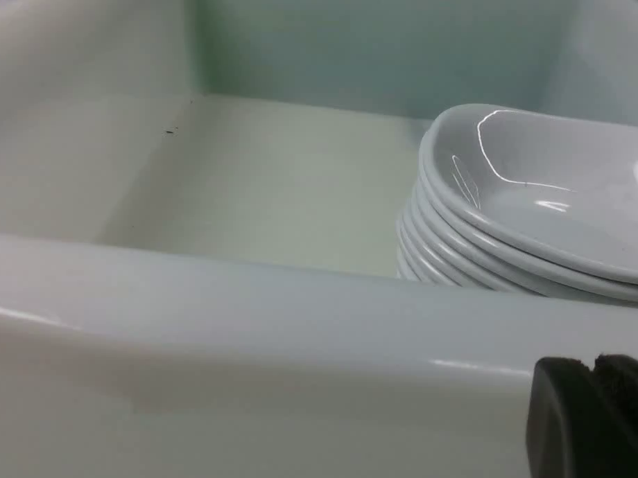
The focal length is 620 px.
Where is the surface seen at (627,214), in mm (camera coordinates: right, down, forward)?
(125, -10, 251)

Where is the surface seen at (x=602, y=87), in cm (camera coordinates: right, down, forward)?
(22.0, -11.8, 48.3)

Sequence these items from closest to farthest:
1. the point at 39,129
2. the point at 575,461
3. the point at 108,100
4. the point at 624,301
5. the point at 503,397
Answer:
the point at 575,461 < the point at 503,397 < the point at 624,301 < the point at 39,129 < the point at 108,100

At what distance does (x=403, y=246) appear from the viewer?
0.250 metres

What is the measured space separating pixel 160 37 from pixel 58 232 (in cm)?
21.5

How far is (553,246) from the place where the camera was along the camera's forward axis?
19.4 centimetres

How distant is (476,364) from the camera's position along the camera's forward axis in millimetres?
124

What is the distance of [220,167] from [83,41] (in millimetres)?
145

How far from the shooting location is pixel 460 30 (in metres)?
0.564

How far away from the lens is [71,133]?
368 millimetres

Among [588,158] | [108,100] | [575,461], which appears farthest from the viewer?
[108,100]

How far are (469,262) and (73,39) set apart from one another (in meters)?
0.273

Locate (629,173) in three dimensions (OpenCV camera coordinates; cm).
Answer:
(13.1, -2.8, 26.2)

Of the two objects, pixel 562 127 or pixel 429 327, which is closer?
pixel 429 327

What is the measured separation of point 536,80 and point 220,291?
0.523 metres

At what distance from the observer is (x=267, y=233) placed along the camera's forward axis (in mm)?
422

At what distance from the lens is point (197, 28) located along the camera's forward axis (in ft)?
1.894

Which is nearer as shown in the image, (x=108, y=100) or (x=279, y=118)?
(x=108, y=100)

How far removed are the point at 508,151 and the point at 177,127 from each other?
348mm

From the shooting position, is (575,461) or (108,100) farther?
(108,100)

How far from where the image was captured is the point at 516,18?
0.555 meters

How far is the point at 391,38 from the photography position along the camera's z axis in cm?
57.2
